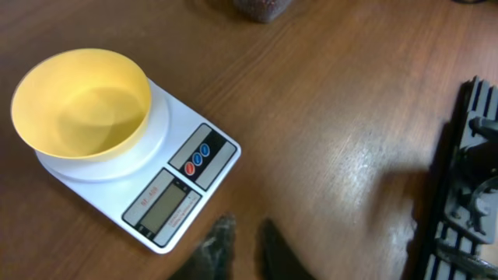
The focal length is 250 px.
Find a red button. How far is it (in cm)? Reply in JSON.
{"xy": [189, 166], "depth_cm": 29.4}
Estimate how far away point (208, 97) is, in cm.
35.8
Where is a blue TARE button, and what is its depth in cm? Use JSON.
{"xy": [205, 148], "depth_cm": 30.6}
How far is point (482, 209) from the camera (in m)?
0.324
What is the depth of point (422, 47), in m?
0.488
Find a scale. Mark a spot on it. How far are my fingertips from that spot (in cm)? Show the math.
Where the fingertips would meet: pixel (246, 230), depth ~ 9.5 cm
Scale: pixel (151, 187), depth ~ 27.5 cm
Forward = object depth - fingertip depth = 27.5 - 9.5 = 18.0 cm
Right of the fingertips ~ -10.6 cm
Down from the fingertips ~ 1.8 cm
Straight-line distance = sqrt(forward**2 + right**2 + down**2) = sqrt(18.0**2 + (-10.6)**2 + 1.8**2) = 21.0 cm
